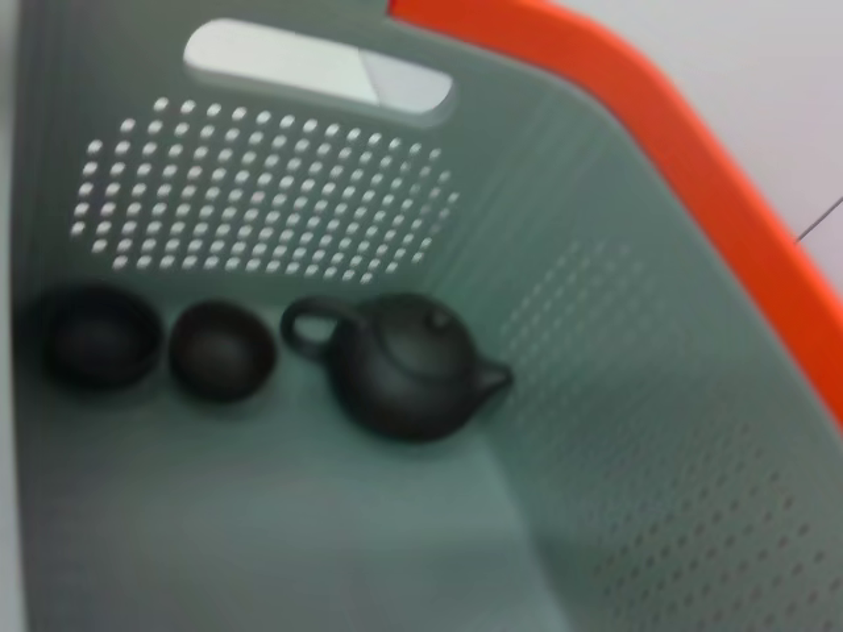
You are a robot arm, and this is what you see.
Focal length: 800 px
Query: relative to the bin at column 264, row 184, is the dark teapot at column 395, row 369 left or right in the picture?
Result: right
Query: From this view, does the dark teapot at column 395, row 369 appear narrower than 5 in? (yes/no)
Result: Yes.
Query: To put the dark teapot at column 395, row 369 at the bin at column 264, row 184, which way in the frame must it move? Answer with up or down.
Result: up
